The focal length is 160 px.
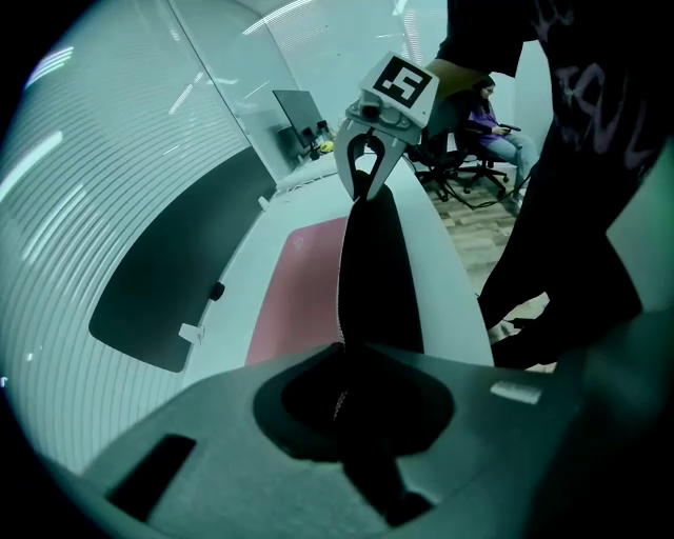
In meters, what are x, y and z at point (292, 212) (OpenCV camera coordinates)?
(-0.164, -0.183, 0.507)

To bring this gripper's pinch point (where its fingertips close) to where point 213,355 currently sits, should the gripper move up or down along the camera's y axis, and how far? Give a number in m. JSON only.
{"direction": "down", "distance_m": 0.139}

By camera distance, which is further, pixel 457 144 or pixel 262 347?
pixel 457 144

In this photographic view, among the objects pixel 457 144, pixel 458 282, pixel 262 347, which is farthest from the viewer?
pixel 457 144

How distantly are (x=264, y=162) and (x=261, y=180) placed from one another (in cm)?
15.0

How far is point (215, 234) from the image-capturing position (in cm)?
39.4

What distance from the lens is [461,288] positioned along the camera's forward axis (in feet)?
0.631

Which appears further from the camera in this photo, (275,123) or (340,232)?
(275,123)

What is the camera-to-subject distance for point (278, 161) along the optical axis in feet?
2.555

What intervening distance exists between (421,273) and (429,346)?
108 millimetres

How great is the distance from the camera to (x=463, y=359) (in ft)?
0.472

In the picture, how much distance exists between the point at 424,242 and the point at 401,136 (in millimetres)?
172

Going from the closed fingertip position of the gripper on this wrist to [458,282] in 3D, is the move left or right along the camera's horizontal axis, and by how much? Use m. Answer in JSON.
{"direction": "right", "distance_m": 0.161}

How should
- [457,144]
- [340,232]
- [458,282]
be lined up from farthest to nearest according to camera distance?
[457,144] → [340,232] → [458,282]

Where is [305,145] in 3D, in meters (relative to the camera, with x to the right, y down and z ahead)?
(-0.198, -0.678, 0.759)

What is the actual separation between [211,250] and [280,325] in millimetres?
330

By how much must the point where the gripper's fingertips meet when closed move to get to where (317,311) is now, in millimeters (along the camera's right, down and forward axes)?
(-46, 18, 138)

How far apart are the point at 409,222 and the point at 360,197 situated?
139 millimetres

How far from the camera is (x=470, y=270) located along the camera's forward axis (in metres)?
0.888

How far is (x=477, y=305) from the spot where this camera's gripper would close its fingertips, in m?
0.184

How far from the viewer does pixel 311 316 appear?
245mm

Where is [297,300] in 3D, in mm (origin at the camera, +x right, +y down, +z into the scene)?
(-77, 60, 273)

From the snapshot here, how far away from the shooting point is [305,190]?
59.2 cm

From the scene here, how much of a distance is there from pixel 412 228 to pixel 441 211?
1313 millimetres

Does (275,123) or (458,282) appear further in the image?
(275,123)

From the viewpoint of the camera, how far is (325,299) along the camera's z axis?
255 mm

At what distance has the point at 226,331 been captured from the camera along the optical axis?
291 millimetres
